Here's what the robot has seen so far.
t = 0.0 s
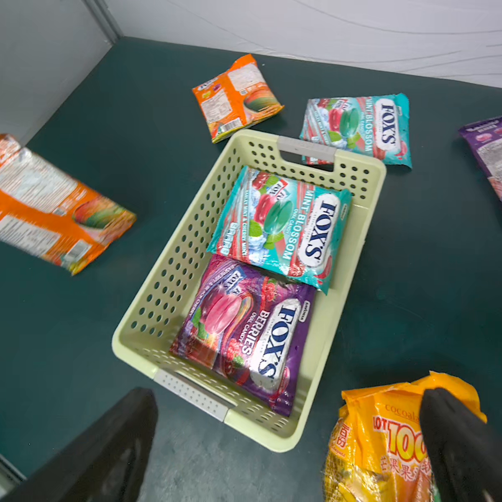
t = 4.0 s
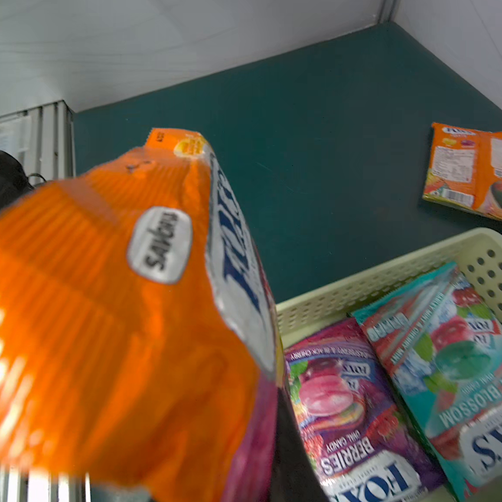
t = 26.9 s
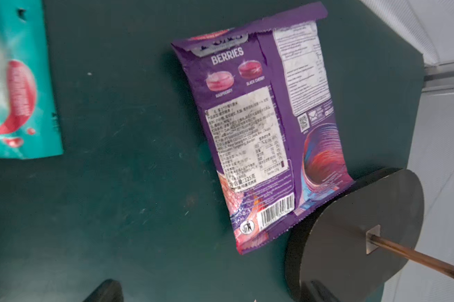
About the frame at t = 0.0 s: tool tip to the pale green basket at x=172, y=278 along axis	23.1 centimetres.
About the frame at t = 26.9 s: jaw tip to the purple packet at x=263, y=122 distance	12.0 centimetres.
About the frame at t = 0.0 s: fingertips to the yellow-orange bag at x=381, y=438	8.5 centimetres to the right; 16.3 centimetres down; 8.8 centimetres forward.
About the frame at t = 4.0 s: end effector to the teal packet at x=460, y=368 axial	13.0 centimetres.
